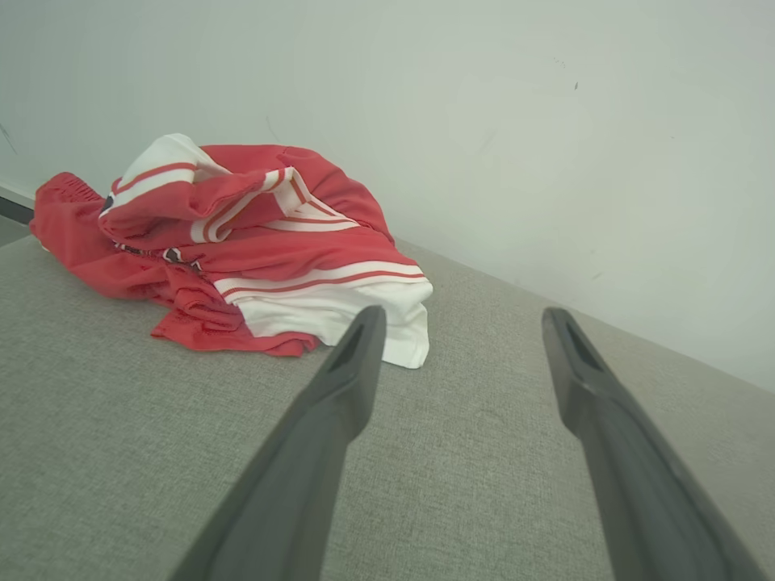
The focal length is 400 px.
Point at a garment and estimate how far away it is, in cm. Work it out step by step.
Pixel: (237, 234)
Endpoints: (31, 228), (415, 261)
Size in the image = √((415 - 31)² + (261 - 228)²) = 385 px
True size ≈ 26.6 cm
Distance from the camera = focal length · true size / size in the image = 400 · 26.6 / 385 = 27.6 cm
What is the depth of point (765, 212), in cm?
60.7
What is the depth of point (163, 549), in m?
0.16
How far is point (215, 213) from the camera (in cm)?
23.0
